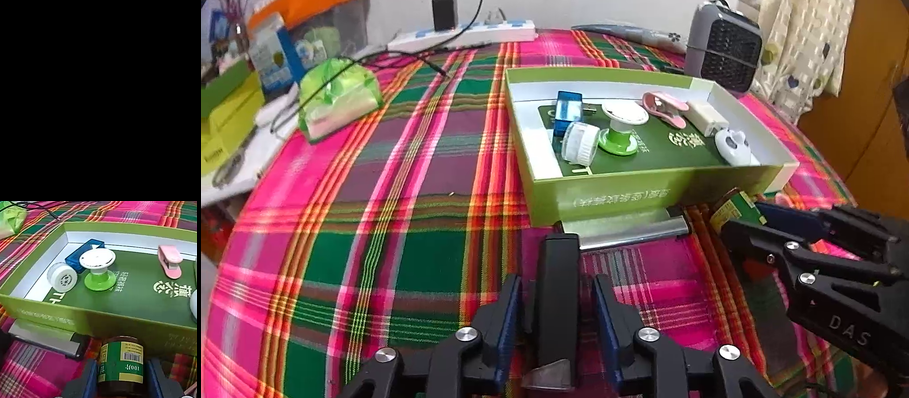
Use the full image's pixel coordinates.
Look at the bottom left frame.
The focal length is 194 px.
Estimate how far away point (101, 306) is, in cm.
18.0
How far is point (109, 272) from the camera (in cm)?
20.1
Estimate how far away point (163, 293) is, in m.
0.19
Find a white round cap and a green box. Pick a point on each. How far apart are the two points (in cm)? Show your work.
White round cap: pixel (62, 278), depth ~ 18.0 cm
Green box: pixel (122, 325), depth ~ 13.4 cm
Difference in the image plane ~ 7.2 cm
Depth difference = 18.0 - 13.4 = 4.6 cm
Total distance = sqrt(difference in the image plane**2 + depth difference**2) = sqrt(7.2**2 + 4.6**2) = 8.5 cm
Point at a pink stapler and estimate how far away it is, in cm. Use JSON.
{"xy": [170, 260], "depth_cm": 18.3}
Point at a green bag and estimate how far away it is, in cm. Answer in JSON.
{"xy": [2, 221], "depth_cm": 28.1}
